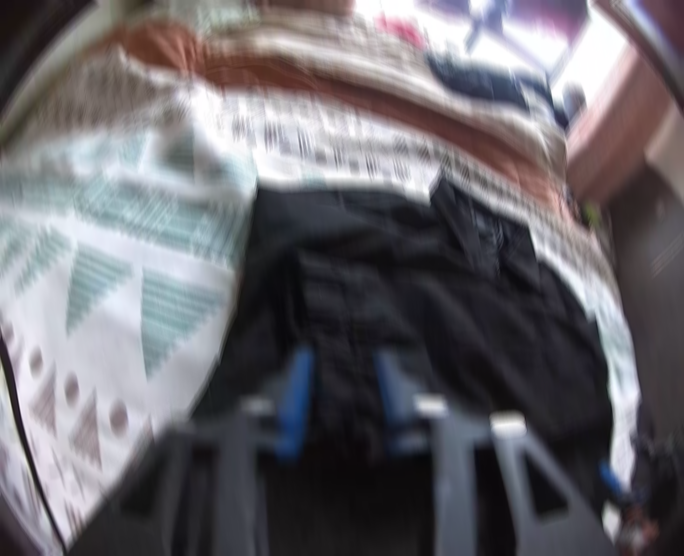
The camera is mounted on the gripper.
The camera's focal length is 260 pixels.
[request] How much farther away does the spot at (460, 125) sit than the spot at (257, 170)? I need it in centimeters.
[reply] 21.9
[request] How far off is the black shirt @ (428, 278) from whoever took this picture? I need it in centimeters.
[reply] 19.3
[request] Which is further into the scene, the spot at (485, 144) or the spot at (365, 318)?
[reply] spot at (485, 144)
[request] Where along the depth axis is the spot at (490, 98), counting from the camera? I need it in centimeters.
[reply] 55.9
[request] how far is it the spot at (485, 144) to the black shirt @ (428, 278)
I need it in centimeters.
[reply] 51.3
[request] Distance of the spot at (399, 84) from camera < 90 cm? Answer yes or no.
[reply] Yes
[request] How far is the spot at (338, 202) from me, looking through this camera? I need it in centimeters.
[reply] 22.3
